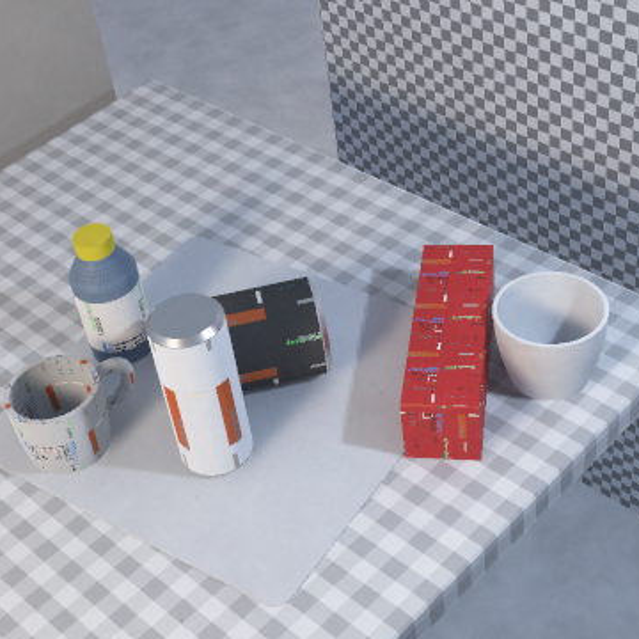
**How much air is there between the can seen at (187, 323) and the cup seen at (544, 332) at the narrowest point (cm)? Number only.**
18.5

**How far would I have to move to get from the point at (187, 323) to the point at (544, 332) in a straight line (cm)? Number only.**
28.7

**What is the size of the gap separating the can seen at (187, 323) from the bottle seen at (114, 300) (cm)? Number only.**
9.9

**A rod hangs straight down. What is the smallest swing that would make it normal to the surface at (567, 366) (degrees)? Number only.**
82

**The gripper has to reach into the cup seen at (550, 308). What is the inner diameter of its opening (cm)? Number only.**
7.4

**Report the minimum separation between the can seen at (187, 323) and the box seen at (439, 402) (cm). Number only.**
10.9

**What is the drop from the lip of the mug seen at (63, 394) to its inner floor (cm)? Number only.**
5.5

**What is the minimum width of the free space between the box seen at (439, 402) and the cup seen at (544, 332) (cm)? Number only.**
0.5

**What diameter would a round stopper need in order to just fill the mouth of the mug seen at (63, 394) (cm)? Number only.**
6.1

